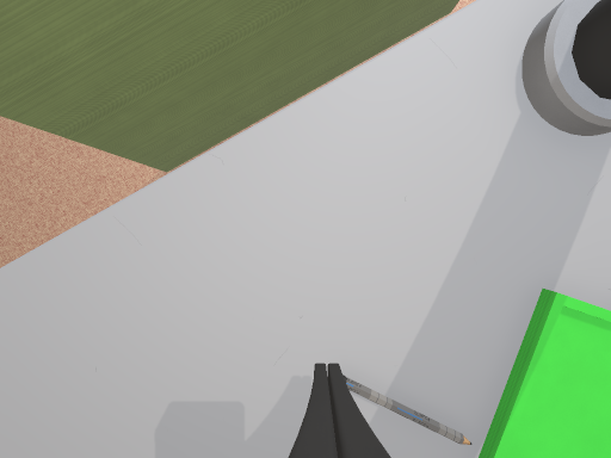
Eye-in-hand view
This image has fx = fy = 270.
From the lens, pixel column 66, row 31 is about 35.7 centimetres away.
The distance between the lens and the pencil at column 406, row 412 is 18.1 centimetres.
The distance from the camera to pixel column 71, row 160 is 92.3 centimetres.
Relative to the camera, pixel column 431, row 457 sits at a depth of 18.9 centimetres.
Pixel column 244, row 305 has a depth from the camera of 18.6 centimetres.
